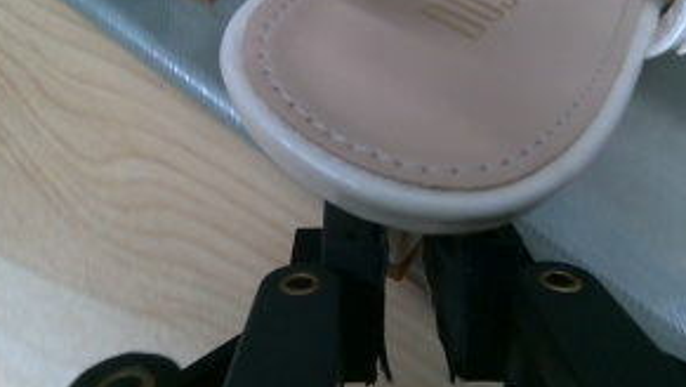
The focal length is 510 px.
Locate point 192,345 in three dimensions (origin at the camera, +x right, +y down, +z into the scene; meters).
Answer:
(-0.037, 0.037, 0.129)

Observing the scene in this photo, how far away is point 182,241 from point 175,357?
0.094 ft

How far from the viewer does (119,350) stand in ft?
0.422

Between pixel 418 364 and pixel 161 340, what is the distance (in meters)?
0.063

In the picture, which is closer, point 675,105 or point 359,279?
point 359,279

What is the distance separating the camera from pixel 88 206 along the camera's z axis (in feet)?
0.461

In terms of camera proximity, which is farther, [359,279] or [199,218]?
[199,218]

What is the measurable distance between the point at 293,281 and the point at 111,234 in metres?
0.085

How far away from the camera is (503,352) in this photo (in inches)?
3.00

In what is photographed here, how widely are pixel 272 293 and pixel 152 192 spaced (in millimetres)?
85

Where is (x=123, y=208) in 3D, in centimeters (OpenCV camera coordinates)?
(-5.9, 0.4, 14.0)

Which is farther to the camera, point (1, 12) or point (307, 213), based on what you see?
point (1, 12)

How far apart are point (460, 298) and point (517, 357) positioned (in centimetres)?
1.1

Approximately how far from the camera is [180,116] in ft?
0.490

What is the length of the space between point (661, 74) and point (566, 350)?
0.130 metres

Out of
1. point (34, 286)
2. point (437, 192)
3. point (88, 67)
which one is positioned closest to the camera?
point (437, 192)

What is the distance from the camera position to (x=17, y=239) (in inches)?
5.42

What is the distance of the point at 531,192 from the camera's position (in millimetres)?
68

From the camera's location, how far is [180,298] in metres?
0.133

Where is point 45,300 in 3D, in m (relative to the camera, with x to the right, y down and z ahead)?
(-0.075, 0.027, 0.133)

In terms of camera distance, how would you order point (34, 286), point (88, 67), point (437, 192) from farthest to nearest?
1. point (88, 67)
2. point (34, 286)
3. point (437, 192)

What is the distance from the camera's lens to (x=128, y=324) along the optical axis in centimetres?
13.1

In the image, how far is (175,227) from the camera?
13.9 centimetres
